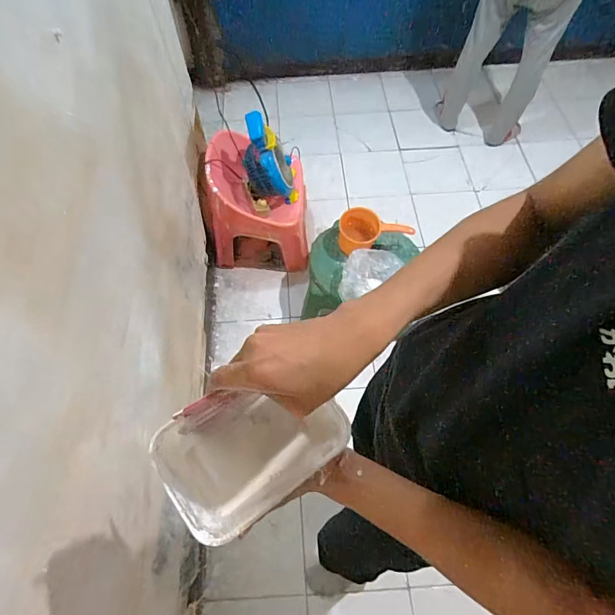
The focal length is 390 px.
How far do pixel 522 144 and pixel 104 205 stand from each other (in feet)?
6.434

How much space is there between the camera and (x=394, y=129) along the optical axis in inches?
81.11

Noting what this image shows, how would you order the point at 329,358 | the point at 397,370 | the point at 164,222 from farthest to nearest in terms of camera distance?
the point at 164,222
the point at 397,370
the point at 329,358

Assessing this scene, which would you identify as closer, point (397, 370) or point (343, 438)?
point (343, 438)

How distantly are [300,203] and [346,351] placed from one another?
1.236 meters

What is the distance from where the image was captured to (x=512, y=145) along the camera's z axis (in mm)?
1941

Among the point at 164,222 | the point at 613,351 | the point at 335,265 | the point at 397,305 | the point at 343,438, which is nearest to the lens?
the point at 613,351

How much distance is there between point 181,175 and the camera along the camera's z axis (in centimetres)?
110.9

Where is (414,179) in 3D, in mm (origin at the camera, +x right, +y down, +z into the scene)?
(496, -599, 1833)

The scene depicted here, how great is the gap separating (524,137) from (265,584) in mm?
2190

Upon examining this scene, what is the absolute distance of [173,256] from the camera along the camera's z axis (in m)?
1.074

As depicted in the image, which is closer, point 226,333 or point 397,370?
point 397,370

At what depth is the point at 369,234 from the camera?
1.333 meters

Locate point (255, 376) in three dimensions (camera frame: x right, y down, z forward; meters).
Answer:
(-0.038, 0.050, 0.283)

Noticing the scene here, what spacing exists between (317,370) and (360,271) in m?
0.967

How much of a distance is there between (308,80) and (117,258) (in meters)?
1.843

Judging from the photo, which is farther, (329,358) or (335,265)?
(335,265)

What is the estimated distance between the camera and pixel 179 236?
3.586 ft

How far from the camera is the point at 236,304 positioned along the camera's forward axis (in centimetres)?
154.1

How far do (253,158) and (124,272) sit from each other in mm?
656

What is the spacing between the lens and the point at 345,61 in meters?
2.406

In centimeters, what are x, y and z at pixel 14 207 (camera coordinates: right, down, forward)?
(-49.6, -17.1, 64.3)

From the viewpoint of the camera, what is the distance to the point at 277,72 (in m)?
2.052
